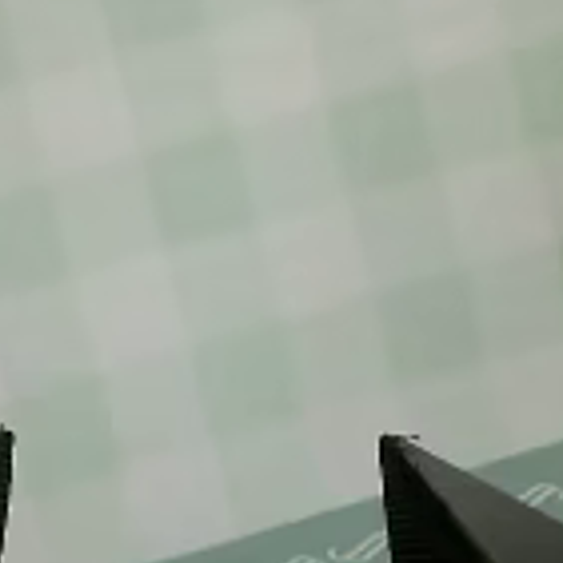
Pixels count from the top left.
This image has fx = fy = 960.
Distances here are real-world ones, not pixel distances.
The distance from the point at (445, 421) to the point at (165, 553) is 12.6 cm.
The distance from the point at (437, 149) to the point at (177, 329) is 12.9 cm.
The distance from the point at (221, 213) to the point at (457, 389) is 12.1 cm.
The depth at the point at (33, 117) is 38.3 cm.
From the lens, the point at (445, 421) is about 39.9 cm away.
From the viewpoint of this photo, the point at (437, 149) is 40.2 cm away.
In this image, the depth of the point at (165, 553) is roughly 38.3 cm.
